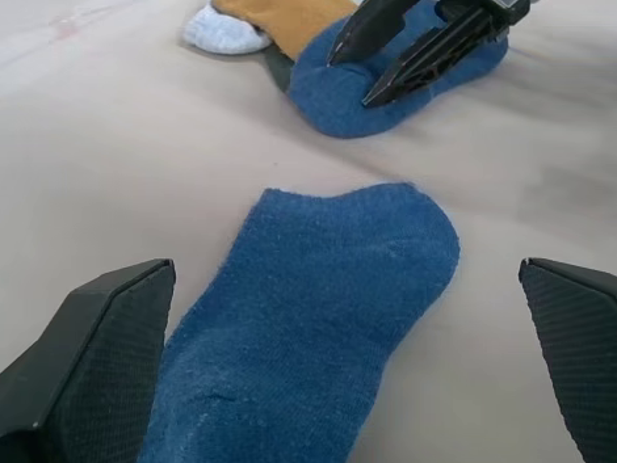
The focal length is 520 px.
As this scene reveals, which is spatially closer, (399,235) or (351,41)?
(399,235)

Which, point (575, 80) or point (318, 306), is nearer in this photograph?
point (318, 306)

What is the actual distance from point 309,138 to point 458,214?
0.089 metres

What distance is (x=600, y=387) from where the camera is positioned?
7.7 centimetres

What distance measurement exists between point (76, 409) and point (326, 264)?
143 mm

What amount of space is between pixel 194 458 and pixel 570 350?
0.096 metres

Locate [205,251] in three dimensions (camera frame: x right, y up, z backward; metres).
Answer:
(-0.043, -0.008, -0.216)

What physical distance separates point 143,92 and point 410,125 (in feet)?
0.511

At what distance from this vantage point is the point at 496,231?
9.34 inches

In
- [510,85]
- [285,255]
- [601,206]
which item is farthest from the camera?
[510,85]

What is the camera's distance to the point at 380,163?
266 millimetres

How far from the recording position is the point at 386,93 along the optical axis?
0.276 m

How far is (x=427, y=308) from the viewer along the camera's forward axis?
0.649ft

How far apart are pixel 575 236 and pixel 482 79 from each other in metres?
0.136

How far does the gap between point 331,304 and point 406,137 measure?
0.432 ft

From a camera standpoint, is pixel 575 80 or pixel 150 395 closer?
pixel 150 395

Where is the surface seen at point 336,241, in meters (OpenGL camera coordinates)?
(0.011, -0.004, -0.210)

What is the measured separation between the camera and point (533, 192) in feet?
0.851

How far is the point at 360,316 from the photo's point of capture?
185 mm

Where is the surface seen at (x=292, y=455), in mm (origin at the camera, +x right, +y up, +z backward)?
(-4, -62, -140)

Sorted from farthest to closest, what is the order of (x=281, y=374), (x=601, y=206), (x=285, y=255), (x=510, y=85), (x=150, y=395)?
(x=510, y=85), (x=601, y=206), (x=285, y=255), (x=281, y=374), (x=150, y=395)

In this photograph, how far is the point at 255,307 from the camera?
0.182 m

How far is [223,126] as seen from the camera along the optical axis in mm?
282
